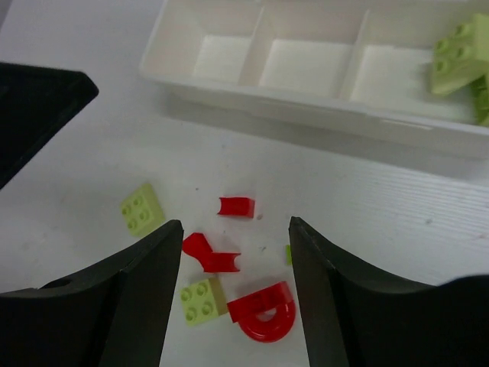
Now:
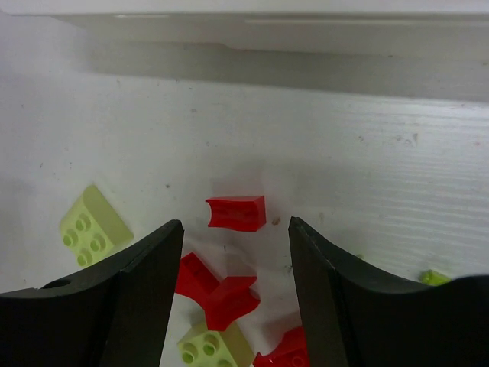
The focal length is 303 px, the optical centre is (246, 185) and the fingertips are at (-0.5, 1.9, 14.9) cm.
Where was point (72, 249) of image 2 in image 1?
[126, 217]
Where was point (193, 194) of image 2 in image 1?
[211, 195]
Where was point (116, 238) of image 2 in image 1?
[156, 214]
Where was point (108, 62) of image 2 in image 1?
[178, 112]
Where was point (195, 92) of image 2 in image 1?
[226, 136]
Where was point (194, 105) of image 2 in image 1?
[224, 143]
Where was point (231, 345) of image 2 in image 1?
[214, 292]
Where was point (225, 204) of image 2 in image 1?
[230, 201]
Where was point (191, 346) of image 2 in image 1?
[188, 291]
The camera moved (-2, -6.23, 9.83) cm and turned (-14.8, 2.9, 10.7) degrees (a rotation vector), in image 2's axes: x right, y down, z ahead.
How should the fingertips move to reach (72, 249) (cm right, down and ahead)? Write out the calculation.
Match in image 1: (126, 217)
Lens distortion: small
With the camera's turn undone = (126, 217) rotated by (14.8, -2.9, -10.7) degrees = (109, 162)
Parallax in y = 162 - 249 = -87 px
Pixels from centre = 162 - 185 = -23 px
Depth = (focal length * move down - pixels from centre * move ahead) / parallax = (303 * (-6.23) - (-23) * 9.83) / (-87) = (-1887.69 - (-226.09)) / (-87) = -1661.6 / (-87) = 19.1 cm
Right of the camera = (x - centre x) * depth / focal length = (72 - 246) * 19.1 / 303 = -11.0 cm
Down from the camera = (y - centre y) * depth / focal length = (249 - 185) * 19.1 / 303 = 4.0 cm
From the fingertips = (right, down, depth) - fingertips = (-11.0, 4.0, 19.1) - (-0.5, 1.9, 14.9) = (-10.5, 2.1, 4.2) cm
Between the fingers? no
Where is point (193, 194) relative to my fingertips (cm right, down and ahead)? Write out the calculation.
Match in image 1: (211, 195)
Lens distortion: small
With the camera's turn undone = (211, 195) rotated by (14.8, -2.9, -10.7) degrees = (189, 124)
Parallax in y = 124 - 194 = -70 px
Pixels from centre = 124 - 185 = -61 px
Depth = (focal length * move down - pixels from centre * move ahead) / parallax = (303 * (-6.23) - (-61) * 9.83) / (-70) = (-1887.69 - (-599.63)) / (-70) = -1288.06 / (-70) = 18.4 cm
Right of the camera = (x - centre x) * depth / focal length = (193 - 246) * 18.4 / 303 = -3.2 cm
Down from the camera = (y - centre y) * depth / focal length = (194 - 185) * 18.4 / 303 = 0.5 cm
From the fingertips = (right, down, depth) - fingertips = (-3.2, 0.5, 18.4) - (-0.5, 1.9, 14.9) = (-2.7, -1.4, 3.5) cm
Between the fingers? no
